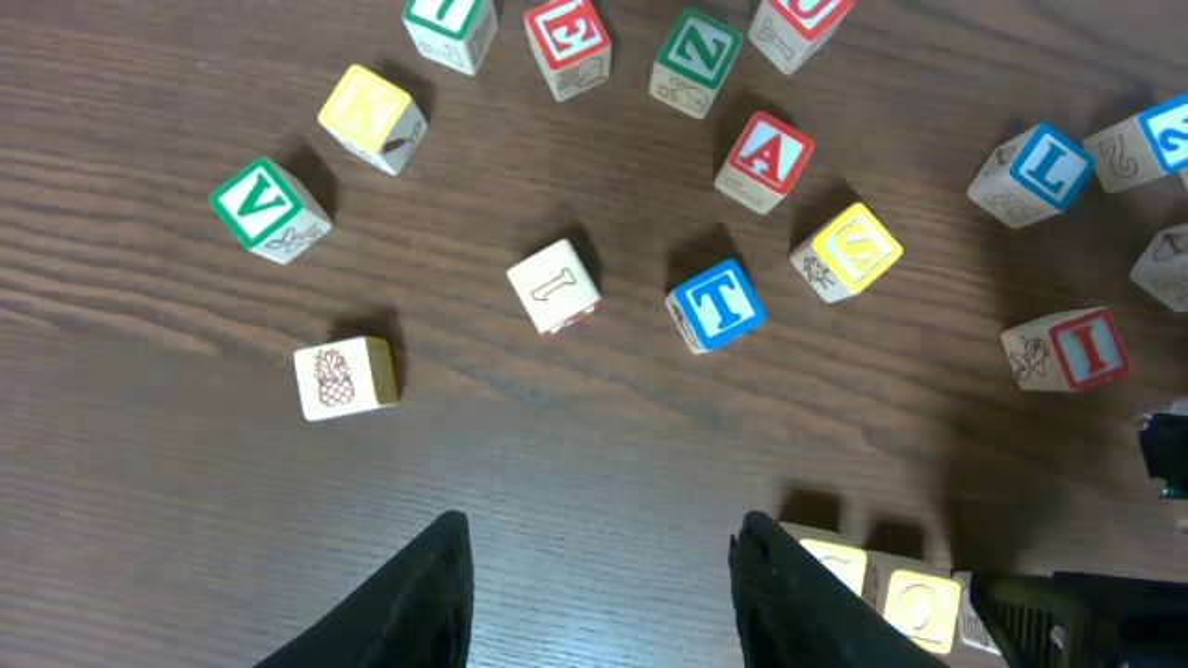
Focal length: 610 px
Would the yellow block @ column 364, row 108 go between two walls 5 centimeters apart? yes
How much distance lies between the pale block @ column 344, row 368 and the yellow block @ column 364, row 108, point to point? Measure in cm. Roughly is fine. 11
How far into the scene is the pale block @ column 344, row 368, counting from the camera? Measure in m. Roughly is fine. 0.25
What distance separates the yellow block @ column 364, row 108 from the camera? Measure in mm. 256
